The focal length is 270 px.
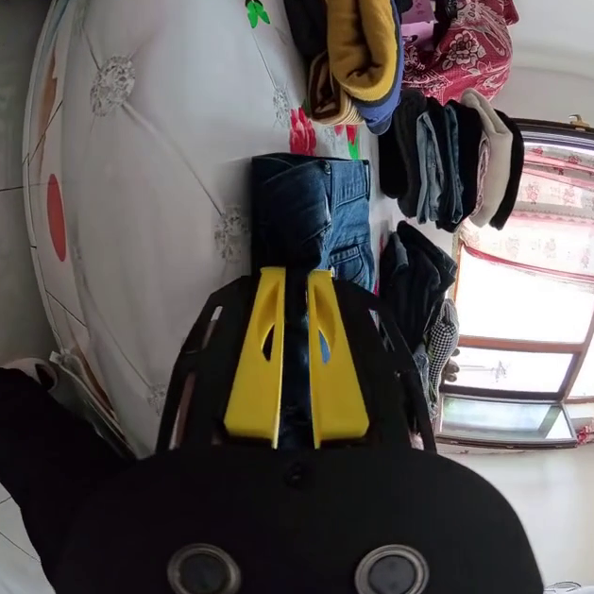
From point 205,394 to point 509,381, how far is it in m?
3.230

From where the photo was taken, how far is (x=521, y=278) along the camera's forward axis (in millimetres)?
1743

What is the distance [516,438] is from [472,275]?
194.8 centimetres

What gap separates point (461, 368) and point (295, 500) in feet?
9.582

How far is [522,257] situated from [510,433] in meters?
1.995

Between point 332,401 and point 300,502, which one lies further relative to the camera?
point 332,401

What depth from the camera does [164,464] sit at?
5.1 centimetres

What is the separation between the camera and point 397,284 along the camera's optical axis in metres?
0.726

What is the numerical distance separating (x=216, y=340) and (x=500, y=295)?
2531 mm

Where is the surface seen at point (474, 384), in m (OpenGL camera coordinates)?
(1.857, -0.978, -2.377)

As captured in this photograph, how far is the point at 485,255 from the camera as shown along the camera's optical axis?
1.591 meters

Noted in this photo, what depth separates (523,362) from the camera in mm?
2061

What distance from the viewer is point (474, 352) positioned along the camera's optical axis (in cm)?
222.0

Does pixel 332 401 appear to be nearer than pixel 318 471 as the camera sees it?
No

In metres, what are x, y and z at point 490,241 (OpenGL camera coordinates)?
(1.357, 0.359, -1.536)

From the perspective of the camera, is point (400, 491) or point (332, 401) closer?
point (400, 491)

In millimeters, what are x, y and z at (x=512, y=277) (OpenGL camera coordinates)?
(1793, 119, -1775)

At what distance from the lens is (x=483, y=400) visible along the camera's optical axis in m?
2.312

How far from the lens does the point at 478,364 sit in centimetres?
225.9

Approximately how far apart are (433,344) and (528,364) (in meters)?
2.353

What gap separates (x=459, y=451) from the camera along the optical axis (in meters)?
2.216
